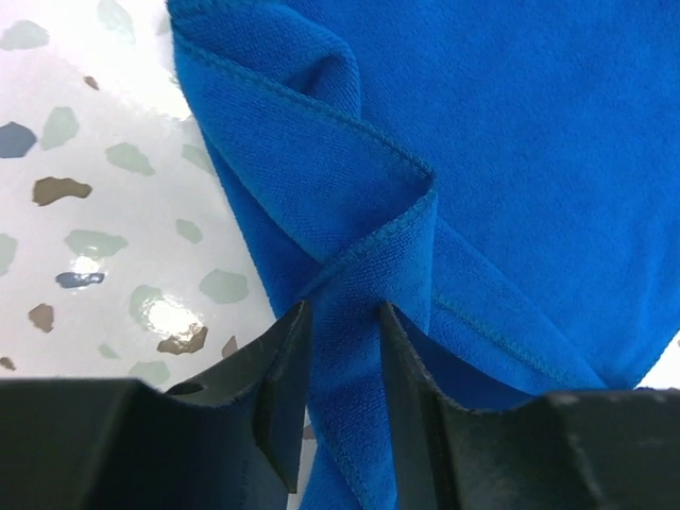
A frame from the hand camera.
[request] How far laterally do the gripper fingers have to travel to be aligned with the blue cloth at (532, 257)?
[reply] My estimate is 9.1 centimeters to the right.
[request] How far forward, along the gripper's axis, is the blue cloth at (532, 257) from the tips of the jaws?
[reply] 4.9 centimeters ahead.
